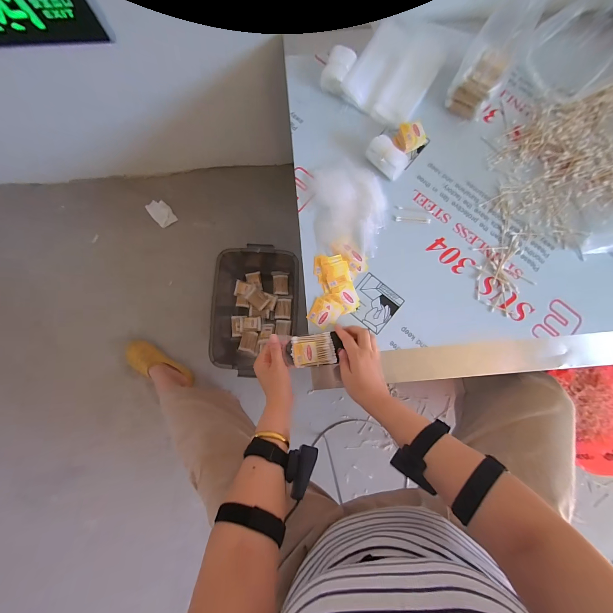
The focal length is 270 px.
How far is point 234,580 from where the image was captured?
26.3 centimetres

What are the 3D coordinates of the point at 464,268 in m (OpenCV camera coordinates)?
(0.324, -0.077, 0.553)

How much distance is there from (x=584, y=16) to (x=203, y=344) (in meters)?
1.277

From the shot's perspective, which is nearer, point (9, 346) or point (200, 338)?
point (200, 338)

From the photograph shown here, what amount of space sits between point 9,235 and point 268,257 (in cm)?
113.5

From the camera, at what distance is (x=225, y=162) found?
1.117 m

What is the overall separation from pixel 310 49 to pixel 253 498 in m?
0.892

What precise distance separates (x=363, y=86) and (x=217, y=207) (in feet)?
2.034

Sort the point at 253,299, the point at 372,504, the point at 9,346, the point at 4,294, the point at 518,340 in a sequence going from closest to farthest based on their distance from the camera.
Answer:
the point at 372,504
the point at 518,340
the point at 253,299
the point at 4,294
the point at 9,346

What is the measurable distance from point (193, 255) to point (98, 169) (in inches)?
21.65

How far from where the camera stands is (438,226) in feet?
1.849

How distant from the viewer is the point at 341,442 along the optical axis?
95.1 centimetres

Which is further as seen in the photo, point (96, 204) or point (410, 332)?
point (96, 204)

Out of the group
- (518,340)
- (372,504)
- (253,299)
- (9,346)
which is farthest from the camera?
(9,346)

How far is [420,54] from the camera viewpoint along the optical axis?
1.995ft

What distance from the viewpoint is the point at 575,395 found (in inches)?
30.62

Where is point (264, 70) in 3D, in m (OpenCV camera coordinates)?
(-0.130, -0.727, 0.832)

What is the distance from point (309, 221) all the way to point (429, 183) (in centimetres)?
27.0

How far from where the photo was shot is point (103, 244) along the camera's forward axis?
3.942 feet

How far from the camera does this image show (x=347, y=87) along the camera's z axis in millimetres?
583

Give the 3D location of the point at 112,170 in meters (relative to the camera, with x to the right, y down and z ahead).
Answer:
(-0.777, -0.545, 1.080)

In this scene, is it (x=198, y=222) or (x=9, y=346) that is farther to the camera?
(x=9, y=346)

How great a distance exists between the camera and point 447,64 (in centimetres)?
60.3
